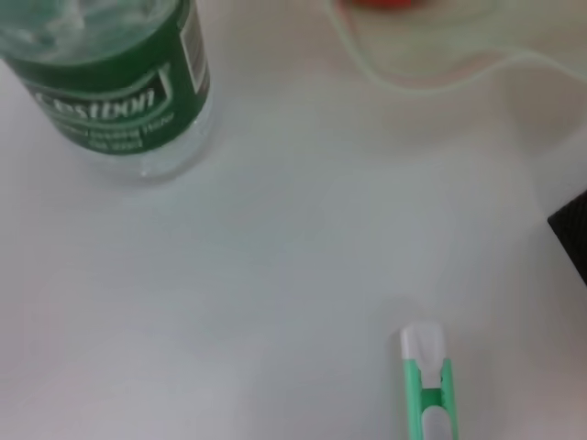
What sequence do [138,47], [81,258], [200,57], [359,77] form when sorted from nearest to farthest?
[138,47]
[200,57]
[81,258]
[359,77]

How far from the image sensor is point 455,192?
22.2 centimetres

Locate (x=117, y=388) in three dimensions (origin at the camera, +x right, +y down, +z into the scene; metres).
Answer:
(-0.063, 0.058, 0.195)

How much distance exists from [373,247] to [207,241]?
0.210ft

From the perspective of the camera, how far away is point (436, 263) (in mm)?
213

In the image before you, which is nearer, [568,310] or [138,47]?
[138,47]

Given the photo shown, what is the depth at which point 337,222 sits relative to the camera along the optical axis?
0.217m

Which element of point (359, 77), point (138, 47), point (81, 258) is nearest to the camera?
point (138, 47)

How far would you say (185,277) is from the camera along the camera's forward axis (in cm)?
20.8

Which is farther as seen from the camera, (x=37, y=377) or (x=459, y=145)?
(x=459, y=145)

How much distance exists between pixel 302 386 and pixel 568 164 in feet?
0.456

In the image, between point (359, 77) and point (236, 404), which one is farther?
point (359, 77)

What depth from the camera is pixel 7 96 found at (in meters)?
0.226

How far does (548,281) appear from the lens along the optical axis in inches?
8.38

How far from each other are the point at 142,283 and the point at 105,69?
0.087 m

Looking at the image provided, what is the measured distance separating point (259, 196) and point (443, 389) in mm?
97

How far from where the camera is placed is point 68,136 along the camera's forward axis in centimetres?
18.7

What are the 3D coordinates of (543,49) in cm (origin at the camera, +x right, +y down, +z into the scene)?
(10.5, -7.4, 24.2)

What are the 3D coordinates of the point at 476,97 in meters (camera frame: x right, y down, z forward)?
(0.075, -0.052, 0.236)

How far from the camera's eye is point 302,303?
0.207 m

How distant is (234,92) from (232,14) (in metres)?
0.038

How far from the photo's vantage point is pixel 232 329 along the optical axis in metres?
0.203

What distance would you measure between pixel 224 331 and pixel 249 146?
7.4 cm
